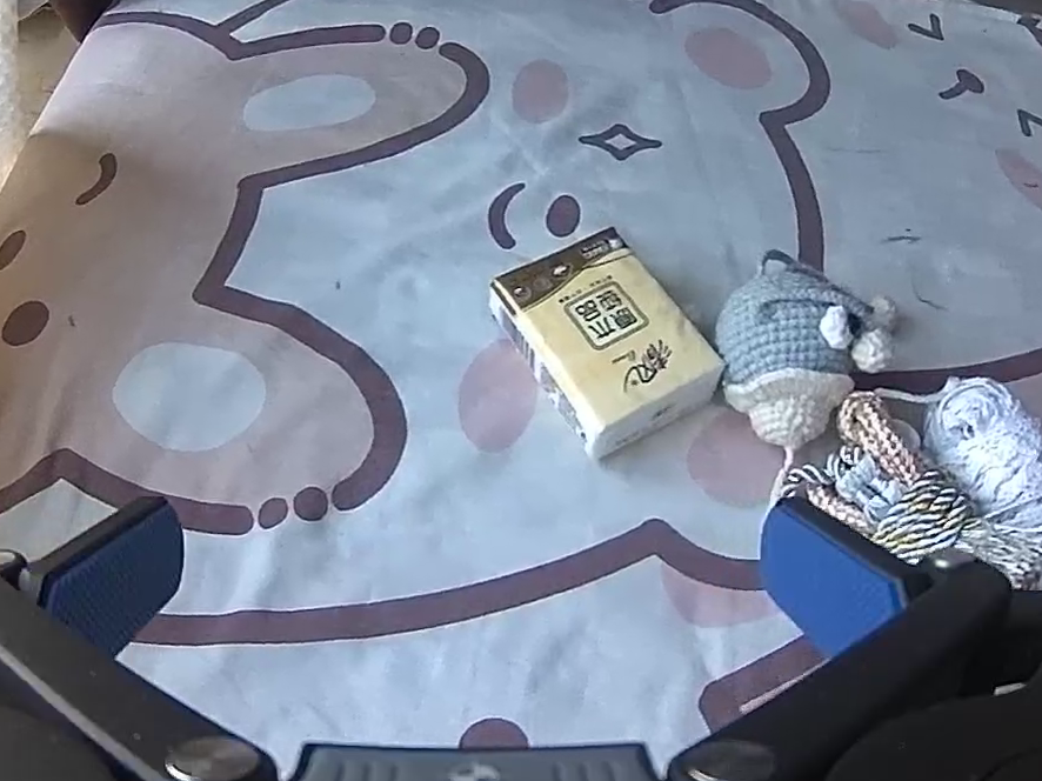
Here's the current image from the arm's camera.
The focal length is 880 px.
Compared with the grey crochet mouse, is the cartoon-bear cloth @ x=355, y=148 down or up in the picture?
up
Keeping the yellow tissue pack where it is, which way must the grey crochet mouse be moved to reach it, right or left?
left
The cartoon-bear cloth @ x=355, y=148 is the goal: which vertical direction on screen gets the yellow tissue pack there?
up
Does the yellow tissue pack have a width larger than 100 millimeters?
No
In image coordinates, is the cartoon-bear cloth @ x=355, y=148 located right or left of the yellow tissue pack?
left
